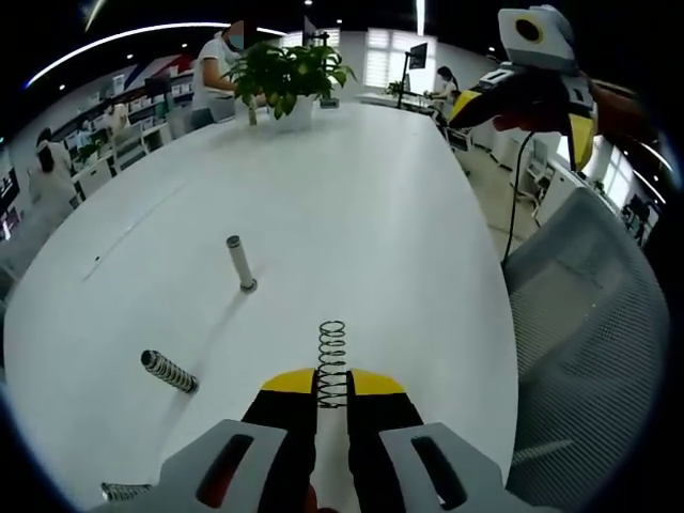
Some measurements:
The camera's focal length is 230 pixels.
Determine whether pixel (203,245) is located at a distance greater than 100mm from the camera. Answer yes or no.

Yes.

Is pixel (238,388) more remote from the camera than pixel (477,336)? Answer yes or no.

No.

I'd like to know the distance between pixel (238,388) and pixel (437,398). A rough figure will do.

148mm.

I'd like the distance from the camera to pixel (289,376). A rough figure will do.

90mm.

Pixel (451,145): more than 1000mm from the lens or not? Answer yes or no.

Yes.

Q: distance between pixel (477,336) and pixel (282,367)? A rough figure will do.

172mm.

